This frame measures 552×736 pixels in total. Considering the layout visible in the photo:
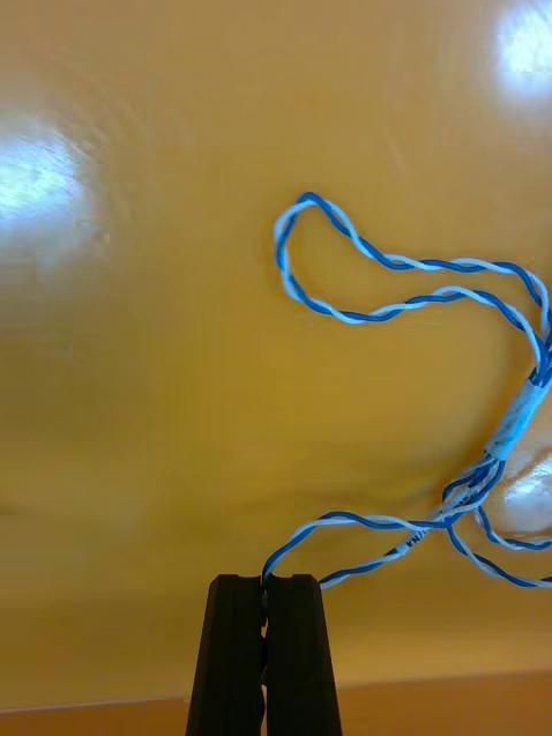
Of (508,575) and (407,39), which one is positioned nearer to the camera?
(407,39)

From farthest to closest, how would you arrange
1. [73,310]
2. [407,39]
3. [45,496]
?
[45,496]
[73,310]
[407,39]

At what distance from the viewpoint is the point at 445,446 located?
112 millimetres

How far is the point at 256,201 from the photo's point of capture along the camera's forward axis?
0.305ft

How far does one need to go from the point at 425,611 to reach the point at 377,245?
0.348 ft

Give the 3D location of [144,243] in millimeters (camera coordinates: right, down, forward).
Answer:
(-28, -27, 97)

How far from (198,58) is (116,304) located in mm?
52

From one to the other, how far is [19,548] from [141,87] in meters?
0.126

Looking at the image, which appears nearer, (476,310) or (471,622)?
(476,310)

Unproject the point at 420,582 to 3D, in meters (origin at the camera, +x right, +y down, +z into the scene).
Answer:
(0.041, 0.061, 0.129)

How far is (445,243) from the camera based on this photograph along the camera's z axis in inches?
3.72

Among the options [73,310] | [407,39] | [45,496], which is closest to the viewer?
[407,39]

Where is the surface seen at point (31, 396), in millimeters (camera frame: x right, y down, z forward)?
(-61, 7, 112)

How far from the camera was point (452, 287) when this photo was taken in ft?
0.321

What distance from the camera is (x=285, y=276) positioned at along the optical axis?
9.8cm

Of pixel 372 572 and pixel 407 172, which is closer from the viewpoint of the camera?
pixel 407 172

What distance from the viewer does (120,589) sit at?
13.5 cm

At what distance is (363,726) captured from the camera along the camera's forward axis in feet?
0.447

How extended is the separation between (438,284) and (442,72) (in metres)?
0.040

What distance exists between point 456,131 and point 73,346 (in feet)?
0.308

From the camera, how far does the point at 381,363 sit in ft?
0.344

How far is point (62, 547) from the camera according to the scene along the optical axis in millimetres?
130

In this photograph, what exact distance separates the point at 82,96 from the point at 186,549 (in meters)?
0.113
